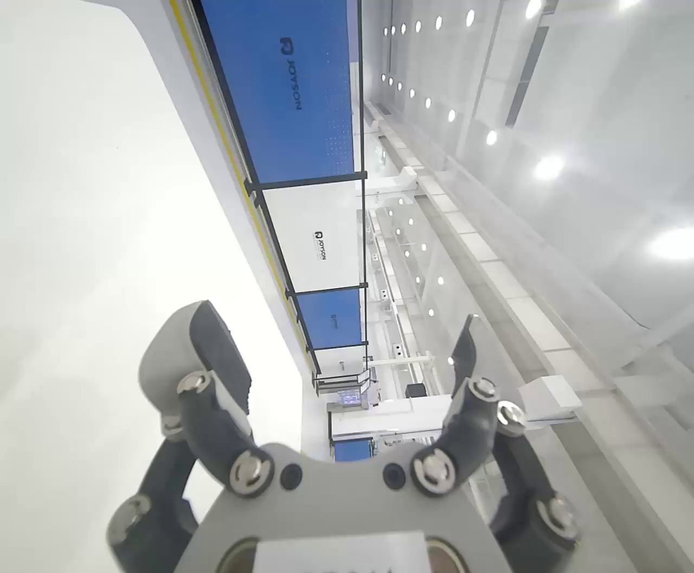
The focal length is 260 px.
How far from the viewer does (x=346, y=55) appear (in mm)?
1663

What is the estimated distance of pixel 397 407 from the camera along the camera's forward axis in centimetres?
490.6

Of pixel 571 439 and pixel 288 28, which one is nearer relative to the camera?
pixel 288 28

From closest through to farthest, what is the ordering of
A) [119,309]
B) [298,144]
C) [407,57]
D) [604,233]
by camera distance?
[119,309] < [298,144] < [604,233] < [407,57]

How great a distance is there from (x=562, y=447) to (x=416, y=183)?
21.678ft

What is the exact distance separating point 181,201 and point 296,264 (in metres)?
2.27

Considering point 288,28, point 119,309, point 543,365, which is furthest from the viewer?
point 543,365

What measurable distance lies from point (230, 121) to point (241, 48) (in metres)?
0.45

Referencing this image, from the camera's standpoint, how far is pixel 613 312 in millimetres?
3125

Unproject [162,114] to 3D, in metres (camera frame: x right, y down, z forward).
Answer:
(-0.237, -0.245, 0.314)

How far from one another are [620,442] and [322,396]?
13.866 ft

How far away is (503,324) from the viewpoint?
15.031ft

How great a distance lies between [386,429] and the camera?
4.70 m

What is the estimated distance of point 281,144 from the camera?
6.561ft

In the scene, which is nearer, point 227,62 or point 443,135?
point 227,62

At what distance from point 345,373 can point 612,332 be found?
387.8 cm

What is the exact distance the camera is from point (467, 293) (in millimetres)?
5307

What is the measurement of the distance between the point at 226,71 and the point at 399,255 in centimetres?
698.4

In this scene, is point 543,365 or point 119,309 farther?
point 543,365

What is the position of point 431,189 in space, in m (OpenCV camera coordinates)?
(2.248, -2.917, 6.272)

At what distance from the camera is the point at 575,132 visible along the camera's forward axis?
11.157ft

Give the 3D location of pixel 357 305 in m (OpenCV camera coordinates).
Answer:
(0.175, 0.047, 3.144)

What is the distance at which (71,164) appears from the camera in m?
0.20
